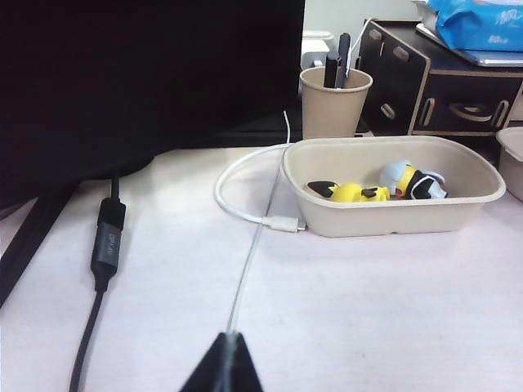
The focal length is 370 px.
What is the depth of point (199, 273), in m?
0.288
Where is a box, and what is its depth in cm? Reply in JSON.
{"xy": [347, 159], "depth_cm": 38.5}
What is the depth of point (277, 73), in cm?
38.7
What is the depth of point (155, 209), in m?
0.351
